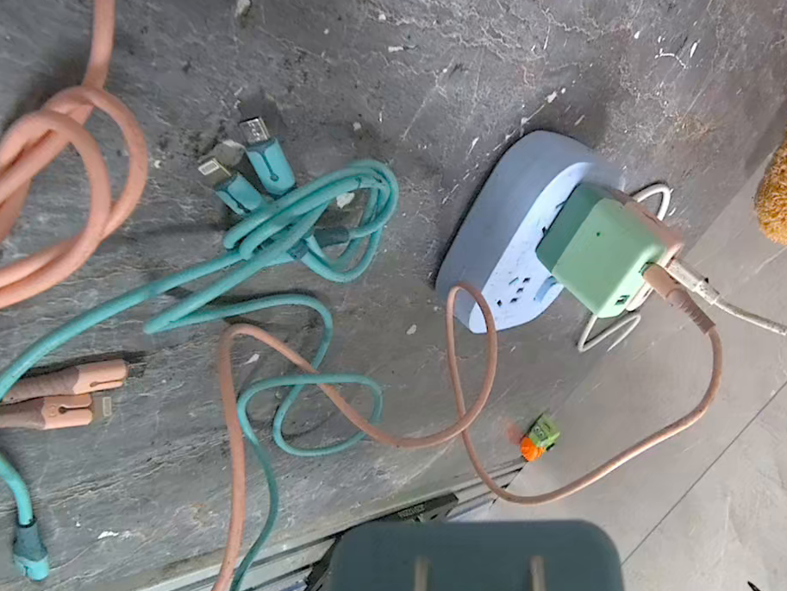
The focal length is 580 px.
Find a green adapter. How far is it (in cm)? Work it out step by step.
Position in the image: (604, 242)
Edge pixels: (560, 211), (643, 280)
Size in the image = √((643 − 560)² + (280 − 211)²) = 108 px
Physical size ≈ 4.8 cm
Depth = focal length × physical size / size in the image = 580 × 4.8 / 108 = 25.8 cm
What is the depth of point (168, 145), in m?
0.15
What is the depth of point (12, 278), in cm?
12.0
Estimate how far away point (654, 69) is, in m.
0.32
